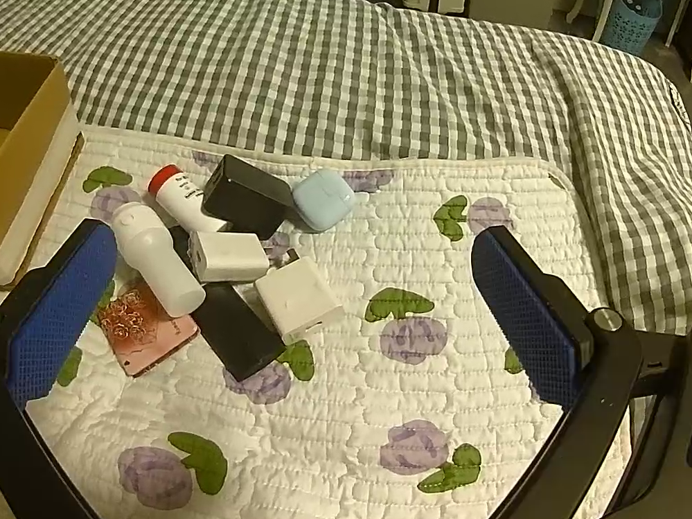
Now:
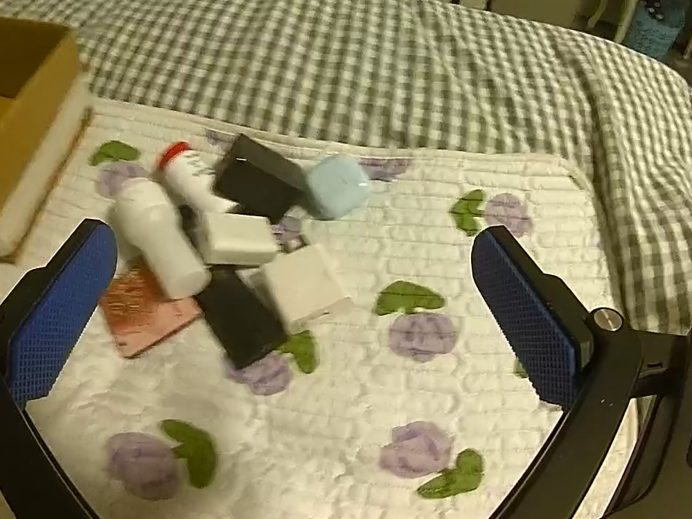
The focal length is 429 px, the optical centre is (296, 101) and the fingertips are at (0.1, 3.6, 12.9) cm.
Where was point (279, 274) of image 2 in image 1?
[272, 288]
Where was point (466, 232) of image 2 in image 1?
[450, 237]
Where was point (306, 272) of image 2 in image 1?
[298, 284]
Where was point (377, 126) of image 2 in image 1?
[359, 139]
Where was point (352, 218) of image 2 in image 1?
[339, 230]
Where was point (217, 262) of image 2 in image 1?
[211, 280]
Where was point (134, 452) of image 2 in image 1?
[145, 465]
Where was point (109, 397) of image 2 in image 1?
[117, 415]
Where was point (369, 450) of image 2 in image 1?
[368, 450]
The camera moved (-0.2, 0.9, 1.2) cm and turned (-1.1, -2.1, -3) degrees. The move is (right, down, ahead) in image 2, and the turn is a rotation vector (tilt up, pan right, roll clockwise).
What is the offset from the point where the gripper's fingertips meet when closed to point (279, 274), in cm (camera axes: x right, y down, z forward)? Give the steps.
Match in image 1: (272, 288)
Lens distortion: small
Corrected for the turn = (272, 288) rotated by (1.1, 2.1, 3) degrees = (278, 277)
Shift in y = 277 - 274 = 3 px, too small to triangulate
Estimated depth: about 27.9 cm
Right of the camera: about -1.2 cm
Down from the camera: about 12.0 cm
Offset = (right, down, depth) - fingertips = (-1.2, 12.0, 27.9) - (0.1, 3.6, 12.9) = (-1.3, 8.4, 15.0) cm
Between the fingers? no
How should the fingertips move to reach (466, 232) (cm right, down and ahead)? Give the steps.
Match in image 1: (450, 237)
Lens distortion: too large to triangulate
Estimated depth: about 30.8 cm
Right of the camera: about 13.4 cm
Down from the camera: about 10.4 cm
Offset = (right, down, depth) - fingertips = (13.4, 10.4, 30.8) - (0.1, 3.6, 12.9) = (13.3, 6.8, 17.9) cm
Between the fingers? no
